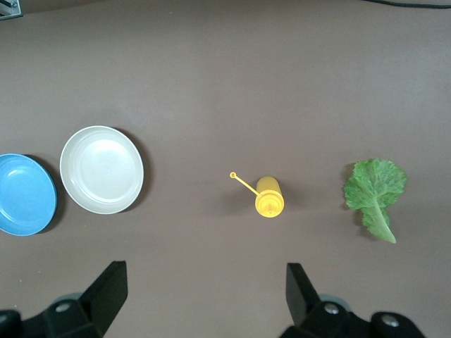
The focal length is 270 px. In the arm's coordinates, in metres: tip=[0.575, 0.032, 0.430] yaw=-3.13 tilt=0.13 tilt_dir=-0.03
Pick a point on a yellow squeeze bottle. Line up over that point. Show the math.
Yellow squeeze bottle: pixel (270, 203)
Going straight down, the gripper lands at: (246, 175)
Offset right in the image ≈ 0.046 m
Offset up in the image ≈ -0.027 m
Image right, in the arm's axes = (cos(yaw), sin(yaw)) = (cos(-3.13), sin(-3.13)) = (-1.000, -0.012)
Image up, in the arm's axes = (-sin(yaw), cos(yaw)) = (0.012, -1.000)
Move = offset right · image right + offset up · image up = 0.046 · (-1.000, -0.012) + (-0.027) · (0.012, -1.000) = (-0.046, 0.026) m
Target = tip + move = (0.575, 0.032) + (-0.046, 0.026) = (0.529, 0.058) m
Distance to move = √((-0.046)² + 0.026²) = 0.053 m
Already lined up (within 0.02 m)? 0.053 ≥ 0.02, so no
